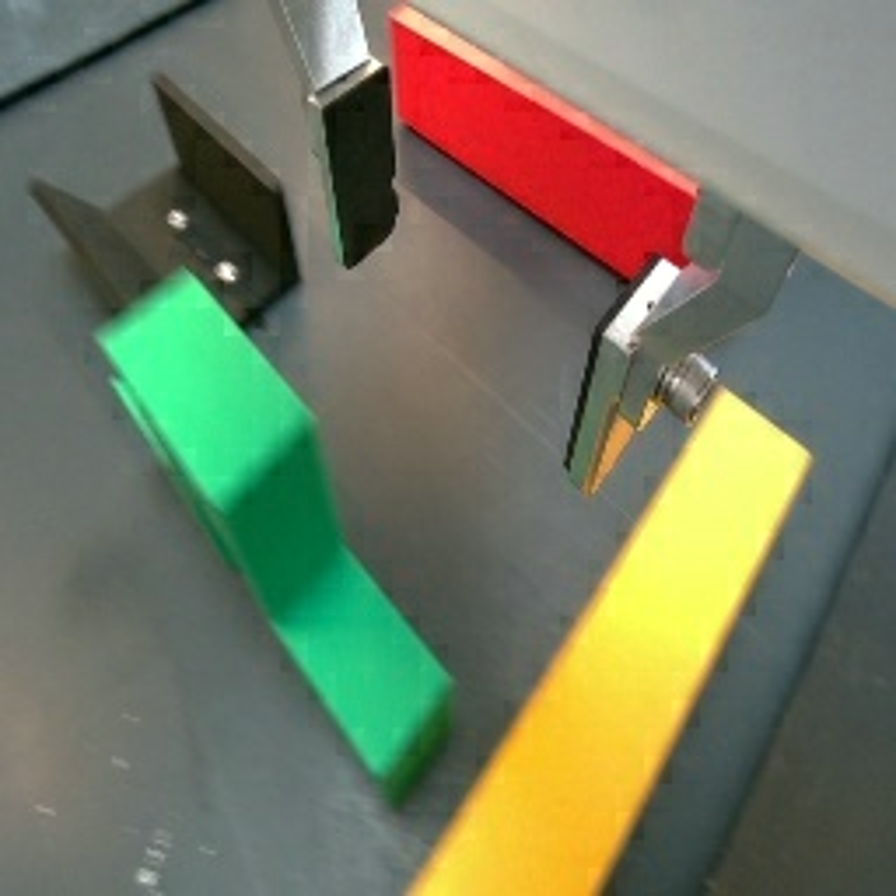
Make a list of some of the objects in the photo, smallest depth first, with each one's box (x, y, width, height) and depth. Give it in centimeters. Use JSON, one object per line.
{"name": "green block", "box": [98, 273, 354, 529], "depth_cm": 14.0}
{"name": "yellow block", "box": [413, 392, 399, 504], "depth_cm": 15.8}
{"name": "red block", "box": [392, 7, 304, 269], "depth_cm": 28.7}
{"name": "black metal bracket", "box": [32, 74, 266, 248], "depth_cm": 32.5}

